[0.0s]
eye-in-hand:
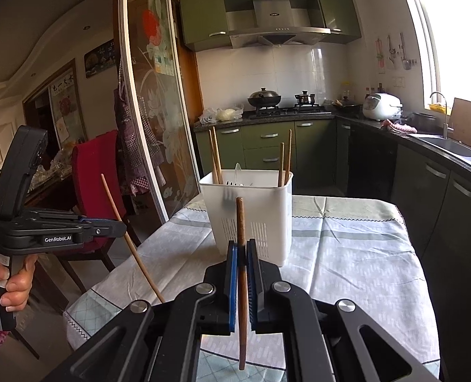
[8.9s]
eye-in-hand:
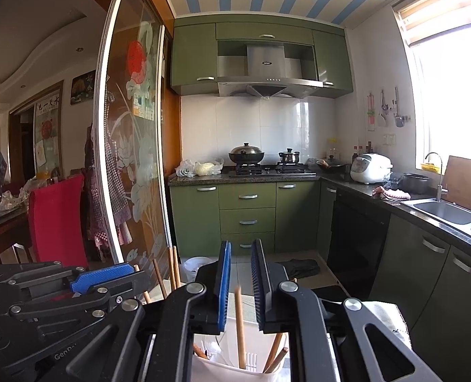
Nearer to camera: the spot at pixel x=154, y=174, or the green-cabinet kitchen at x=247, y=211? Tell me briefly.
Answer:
It looks like the spot at pixel x=154, y=174 is nearer.
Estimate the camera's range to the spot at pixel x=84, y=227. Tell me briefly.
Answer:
I'd estimate 3.8 ft.
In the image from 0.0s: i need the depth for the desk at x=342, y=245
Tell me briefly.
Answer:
Its depth is about 1.2 ft.
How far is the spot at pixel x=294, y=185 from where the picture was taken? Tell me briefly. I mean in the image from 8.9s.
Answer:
Approximately 5.5 ft.
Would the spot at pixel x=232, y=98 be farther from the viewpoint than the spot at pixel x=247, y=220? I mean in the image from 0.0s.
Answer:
Yes
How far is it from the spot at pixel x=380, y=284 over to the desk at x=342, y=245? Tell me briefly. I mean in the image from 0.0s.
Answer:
I'd say 0.4 ft.
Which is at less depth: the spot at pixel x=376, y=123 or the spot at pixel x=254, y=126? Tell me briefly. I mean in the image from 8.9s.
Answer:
It's the spot at pixel x=376, y=123.
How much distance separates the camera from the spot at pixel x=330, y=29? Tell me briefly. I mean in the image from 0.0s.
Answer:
The spot at pixel x=330, y=29 sits about 4.3 ft away.
